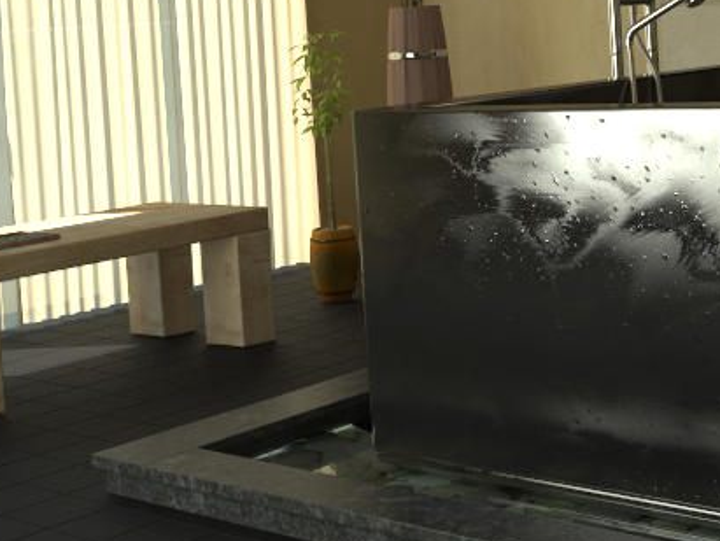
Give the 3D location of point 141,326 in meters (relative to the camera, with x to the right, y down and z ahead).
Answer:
(-0.68, 0.17, 4.90)

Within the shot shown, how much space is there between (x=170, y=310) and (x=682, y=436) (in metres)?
2.39

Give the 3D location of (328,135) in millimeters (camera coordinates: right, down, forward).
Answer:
(-106, -452, 5194)

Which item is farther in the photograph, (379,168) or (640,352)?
(379,168)

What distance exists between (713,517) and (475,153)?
0.79 metres

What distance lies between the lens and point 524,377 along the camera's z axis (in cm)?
297

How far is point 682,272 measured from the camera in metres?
2.69

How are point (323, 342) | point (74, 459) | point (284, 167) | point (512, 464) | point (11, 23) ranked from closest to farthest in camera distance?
point (512, 464), point (74, 459), point (323, 342), point (11, 23), point (284, 167)

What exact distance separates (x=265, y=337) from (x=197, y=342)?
23 cm

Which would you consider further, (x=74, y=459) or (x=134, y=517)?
(x=74, y=459)

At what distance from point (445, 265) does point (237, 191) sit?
9.24 ft

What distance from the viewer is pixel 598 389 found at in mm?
2855

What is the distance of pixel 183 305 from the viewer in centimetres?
488

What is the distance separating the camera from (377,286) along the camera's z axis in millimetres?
3188

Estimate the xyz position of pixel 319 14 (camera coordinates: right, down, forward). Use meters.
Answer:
(-0.16, -1.01, 6.09)

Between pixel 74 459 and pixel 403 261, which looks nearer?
pixel 403 261

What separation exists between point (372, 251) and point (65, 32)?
2338mm

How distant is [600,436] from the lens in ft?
9.42

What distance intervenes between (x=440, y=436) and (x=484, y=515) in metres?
0.45

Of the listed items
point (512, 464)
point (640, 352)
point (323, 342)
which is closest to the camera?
point (640, 352)

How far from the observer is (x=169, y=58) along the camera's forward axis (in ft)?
18.1

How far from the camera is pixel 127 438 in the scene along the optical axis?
145 inches

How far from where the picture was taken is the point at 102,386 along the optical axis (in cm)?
425
